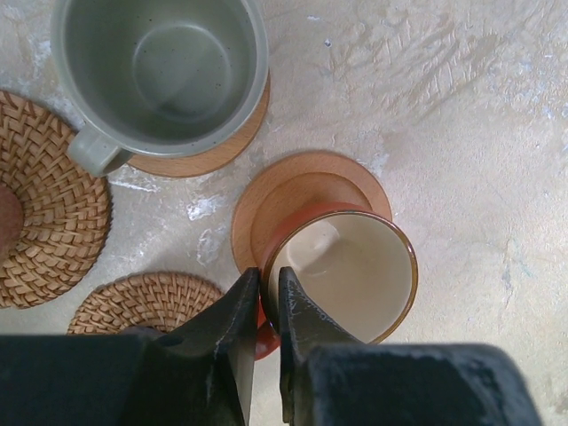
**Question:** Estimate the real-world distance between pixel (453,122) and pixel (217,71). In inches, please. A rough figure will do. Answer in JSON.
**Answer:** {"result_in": 5}

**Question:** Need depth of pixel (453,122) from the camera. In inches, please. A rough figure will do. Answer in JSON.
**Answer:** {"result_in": 8}

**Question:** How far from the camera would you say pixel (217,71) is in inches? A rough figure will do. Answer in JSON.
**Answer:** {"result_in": 6}

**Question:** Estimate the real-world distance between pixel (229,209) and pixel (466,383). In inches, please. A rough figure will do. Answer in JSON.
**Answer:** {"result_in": 6}

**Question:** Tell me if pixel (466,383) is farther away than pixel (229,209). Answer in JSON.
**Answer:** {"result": false}

